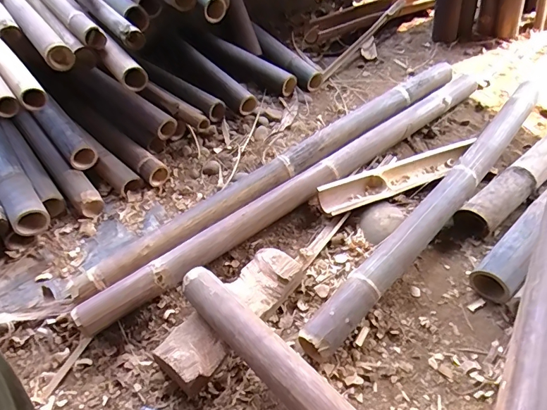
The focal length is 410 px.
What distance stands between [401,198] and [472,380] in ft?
1.32

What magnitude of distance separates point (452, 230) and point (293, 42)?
897mm

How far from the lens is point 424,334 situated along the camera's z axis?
727 millimetres

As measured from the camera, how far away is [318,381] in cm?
56.9

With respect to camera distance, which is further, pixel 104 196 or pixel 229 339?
pixel 104 196

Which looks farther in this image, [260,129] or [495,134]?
[260,129]

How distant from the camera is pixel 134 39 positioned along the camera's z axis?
0.97 metres

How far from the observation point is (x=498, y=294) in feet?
2.46

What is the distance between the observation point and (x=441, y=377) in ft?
2.22

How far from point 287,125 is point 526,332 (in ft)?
2.66

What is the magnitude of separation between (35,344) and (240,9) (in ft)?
3.55

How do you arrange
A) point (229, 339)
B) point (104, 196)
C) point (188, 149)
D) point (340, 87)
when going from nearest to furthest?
point (229, 339) → point (104, 196) → point (188, 149) → point (340, 87)

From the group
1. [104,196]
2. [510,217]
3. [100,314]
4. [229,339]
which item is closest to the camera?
[229,339]

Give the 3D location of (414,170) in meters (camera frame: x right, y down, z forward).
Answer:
(0.345, -0.085, 1.006)

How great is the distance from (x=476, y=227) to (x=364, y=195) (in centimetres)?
24.8

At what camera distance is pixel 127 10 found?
105.0cm

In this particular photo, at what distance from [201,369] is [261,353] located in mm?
109

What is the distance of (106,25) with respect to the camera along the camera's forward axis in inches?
38.84

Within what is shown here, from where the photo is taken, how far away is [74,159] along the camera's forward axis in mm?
964

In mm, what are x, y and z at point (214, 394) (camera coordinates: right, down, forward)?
(-96, 309, 672)

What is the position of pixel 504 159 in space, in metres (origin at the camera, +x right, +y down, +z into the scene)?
(0.578, -0.114, 1.031)

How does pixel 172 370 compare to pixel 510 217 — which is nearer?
pixel 172 370

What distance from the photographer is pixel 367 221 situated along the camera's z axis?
88.3 centimetres
